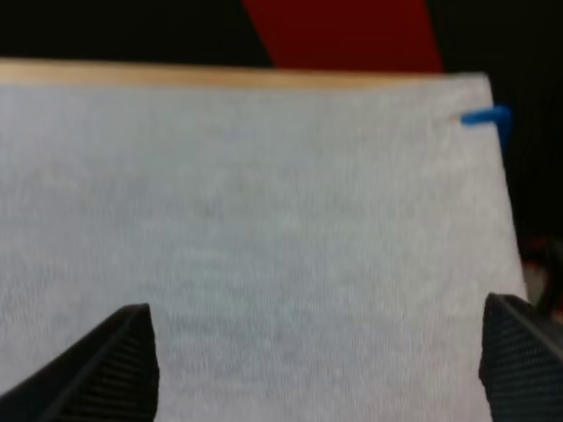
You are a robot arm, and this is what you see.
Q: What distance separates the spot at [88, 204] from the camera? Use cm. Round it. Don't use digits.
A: Fifty-five centimetres
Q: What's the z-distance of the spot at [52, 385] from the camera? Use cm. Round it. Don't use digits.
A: Eight centimetres
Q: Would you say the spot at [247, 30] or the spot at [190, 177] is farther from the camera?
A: The spot at [247, 30]
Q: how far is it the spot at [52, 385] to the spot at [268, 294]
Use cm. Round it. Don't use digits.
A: Forty-one centimetres
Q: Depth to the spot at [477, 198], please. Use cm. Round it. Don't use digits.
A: Fifty-four centimetres
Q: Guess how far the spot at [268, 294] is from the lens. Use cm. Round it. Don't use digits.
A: Forty-eight centimetres
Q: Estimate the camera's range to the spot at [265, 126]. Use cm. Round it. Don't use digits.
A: Sixty-two centimetres
